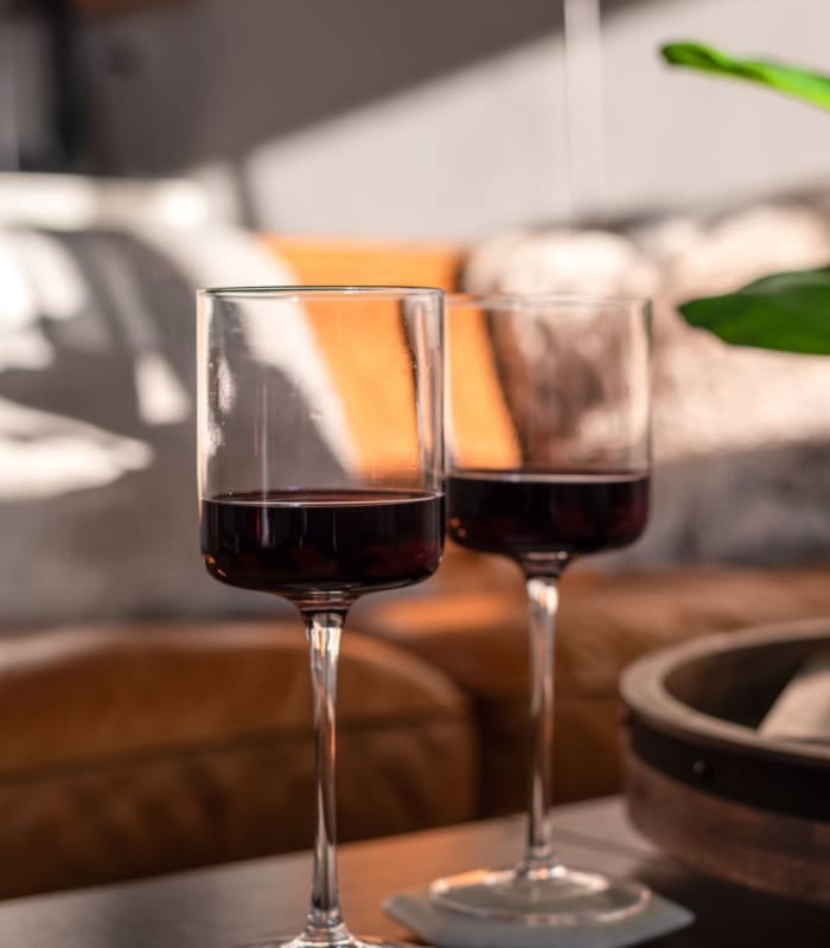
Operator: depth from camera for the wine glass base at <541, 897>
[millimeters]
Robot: 904mm.
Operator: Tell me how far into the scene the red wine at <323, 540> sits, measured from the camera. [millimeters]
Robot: 797mm.
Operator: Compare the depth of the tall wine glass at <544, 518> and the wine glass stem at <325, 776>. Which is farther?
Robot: The tall wine glass.
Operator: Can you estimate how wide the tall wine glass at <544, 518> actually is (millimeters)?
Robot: 76mm.
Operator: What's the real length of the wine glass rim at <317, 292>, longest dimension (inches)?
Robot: 3in.
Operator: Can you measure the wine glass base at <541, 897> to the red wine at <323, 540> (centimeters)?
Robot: 19cm.
